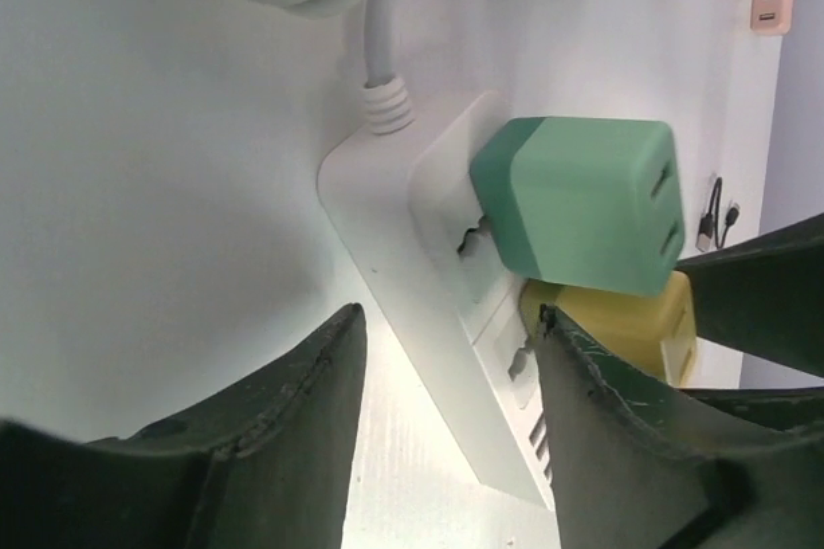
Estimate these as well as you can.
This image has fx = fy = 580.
If the arm must approach the green plug near [584, 206] from the side without crossing over the white power strip near [401, 248] in the image, should it come from the right or left?
Right.
If the picture were mirrored horizontally, on which side of the white power strip near [401, 248] would the green plug near [584, 206] show up, right or left?
Left.
